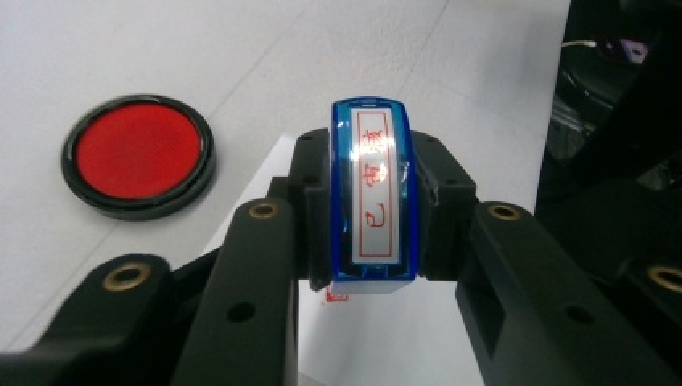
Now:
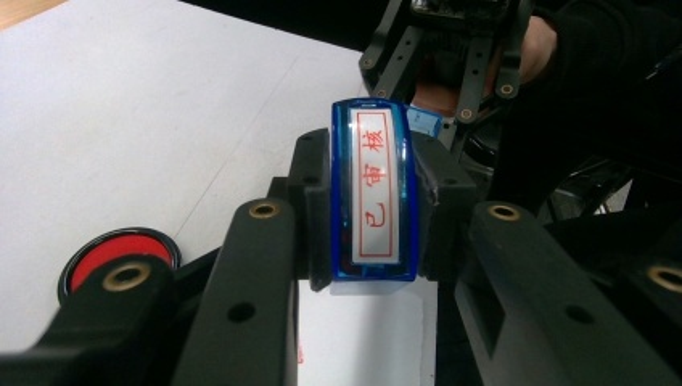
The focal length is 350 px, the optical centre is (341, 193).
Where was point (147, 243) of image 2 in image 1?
[172, 117]
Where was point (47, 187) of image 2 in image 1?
[59, 30]
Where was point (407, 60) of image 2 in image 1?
out of view
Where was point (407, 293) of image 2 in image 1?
hidden
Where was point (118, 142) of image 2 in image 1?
out of view
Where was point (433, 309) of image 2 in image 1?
hidden
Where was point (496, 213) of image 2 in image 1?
on the gripper
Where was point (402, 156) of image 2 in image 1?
moved
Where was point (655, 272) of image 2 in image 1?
on the gripper
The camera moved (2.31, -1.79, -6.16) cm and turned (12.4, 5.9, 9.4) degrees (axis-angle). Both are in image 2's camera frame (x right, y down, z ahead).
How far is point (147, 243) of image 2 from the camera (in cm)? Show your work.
Match in image 1: (172, 117)
Lens distortion: small
Without the rotation = (172, 117) rotated by (-12.4, -5.9, -9.4) degrees = (124, 224)
Parallax in x = 124 - 147 = -23 px
Pixels from centre = 124 - 341 = -217 px
Depth = (focal length · move right - pixels from centre · move ahead) / parallax = (350 · 2.31 - (-217) · (-6.16)) / (-23) = (808.5 - 1336.72) / (-23) = -528.22 / (-23) = 23.0 cm
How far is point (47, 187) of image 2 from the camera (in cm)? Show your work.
Match in image 1: (59, 30)
Lens distortion: small
Without the rotation = (59, 30) rotated by (-12.4, -5.9, -9.4) degrees = (-3, 155)
Parallax in x = -3 - 47 = -50 px
Pixels from centre = -3 - 341 = -344 px
Depth = (focal length · move right - pixels from centre · move ahead) / parallax = (350 · 2.31 - (-344) · (-6.16)) / (-50) = (808.5 - 2119.04) / (-50) = -1310.54 / (-50) = 26.2 cm
